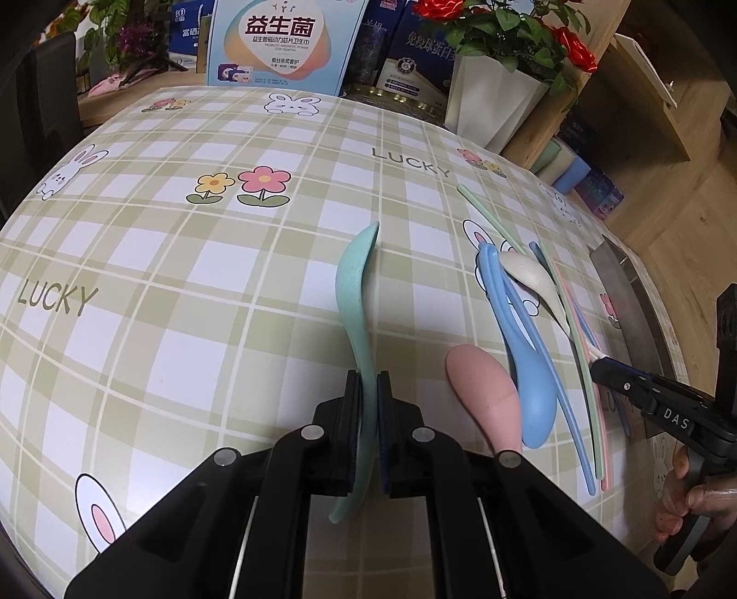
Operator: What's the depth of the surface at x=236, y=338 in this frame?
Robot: 0.126m.
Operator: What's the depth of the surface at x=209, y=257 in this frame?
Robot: 0.144m.
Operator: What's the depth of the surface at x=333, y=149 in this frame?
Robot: 0.245m.
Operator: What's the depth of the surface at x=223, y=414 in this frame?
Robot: 0.105m.
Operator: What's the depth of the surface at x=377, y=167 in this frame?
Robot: 0.244m.
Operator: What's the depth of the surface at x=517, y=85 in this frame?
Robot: 0.291m.
